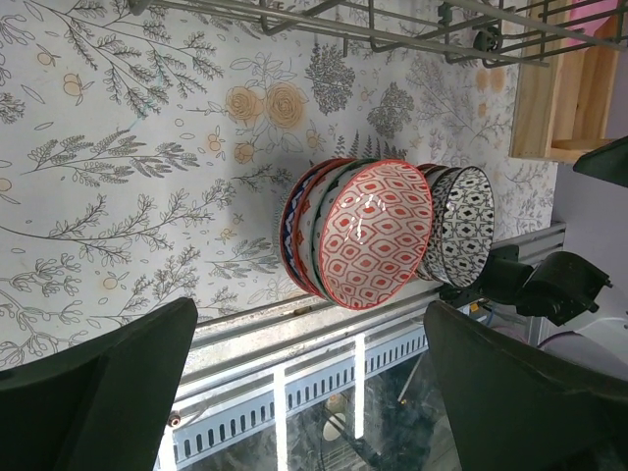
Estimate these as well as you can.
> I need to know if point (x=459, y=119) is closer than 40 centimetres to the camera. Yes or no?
no
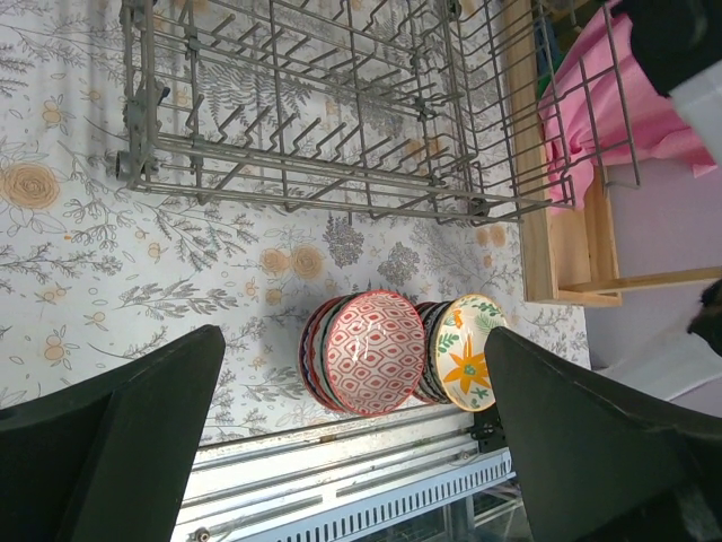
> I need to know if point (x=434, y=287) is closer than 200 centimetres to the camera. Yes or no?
yes
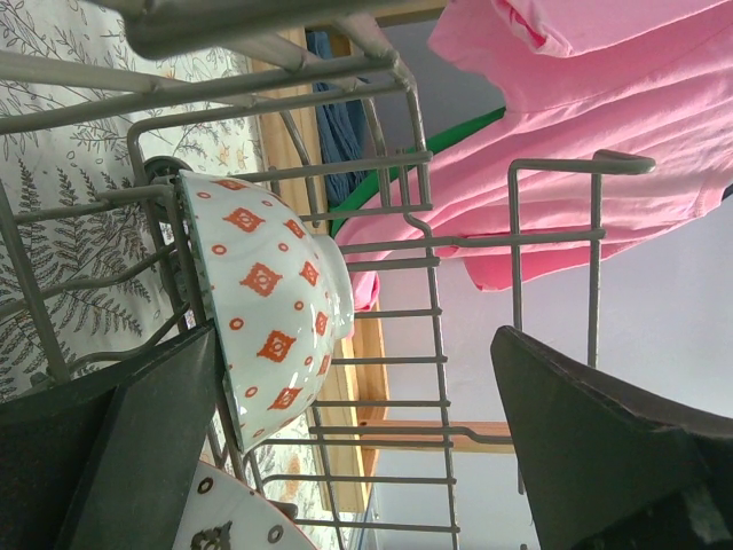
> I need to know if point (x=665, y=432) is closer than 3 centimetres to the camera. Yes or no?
no
